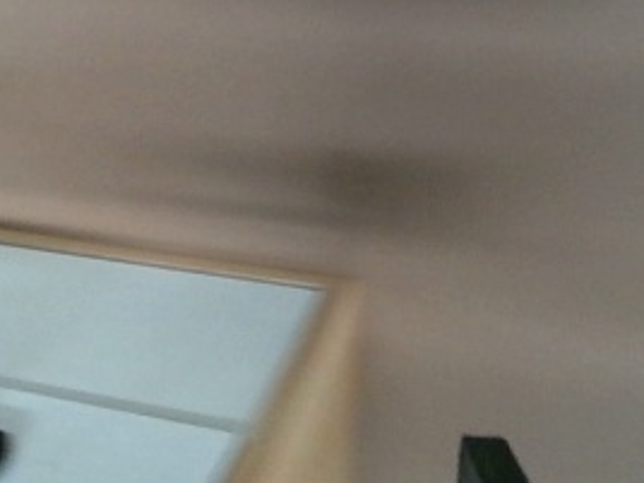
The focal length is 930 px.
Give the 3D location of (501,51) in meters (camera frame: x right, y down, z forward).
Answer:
(0.066, -0.070, 0.343)

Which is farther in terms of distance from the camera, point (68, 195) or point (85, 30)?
point (68, 195)

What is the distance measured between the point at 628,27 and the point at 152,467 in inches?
8.56

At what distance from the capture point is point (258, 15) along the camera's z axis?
35.9 cm

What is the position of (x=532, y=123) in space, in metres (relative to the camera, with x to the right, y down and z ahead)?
(0.078, -0.045, 0.351)

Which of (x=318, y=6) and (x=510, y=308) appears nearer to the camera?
(x=318, y=6)

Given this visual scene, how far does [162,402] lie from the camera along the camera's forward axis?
0.31 meters

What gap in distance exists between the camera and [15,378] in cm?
31.9

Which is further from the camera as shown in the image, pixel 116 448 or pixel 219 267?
pixel 219 267

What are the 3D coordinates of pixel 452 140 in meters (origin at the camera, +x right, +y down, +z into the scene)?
(0.050, -0.039, 0.361)

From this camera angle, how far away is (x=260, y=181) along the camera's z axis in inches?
15.26

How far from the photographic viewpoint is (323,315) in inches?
14.29

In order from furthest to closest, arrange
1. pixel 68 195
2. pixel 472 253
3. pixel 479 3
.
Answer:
pixel 68 195 > pixel 472 253 > pixel 479 3

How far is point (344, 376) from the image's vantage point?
0.39 metres

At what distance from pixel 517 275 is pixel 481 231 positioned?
22 millimetres

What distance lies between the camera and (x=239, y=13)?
360 mm

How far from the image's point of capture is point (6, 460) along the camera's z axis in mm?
279

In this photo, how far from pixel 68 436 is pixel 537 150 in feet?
0.64

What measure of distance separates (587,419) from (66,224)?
0.778 ft

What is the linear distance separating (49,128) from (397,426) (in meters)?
0.20

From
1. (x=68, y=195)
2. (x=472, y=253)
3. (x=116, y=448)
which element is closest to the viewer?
(x=116, y=448)

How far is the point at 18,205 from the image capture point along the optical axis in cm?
42.2

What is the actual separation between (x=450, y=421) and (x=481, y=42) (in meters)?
0.16
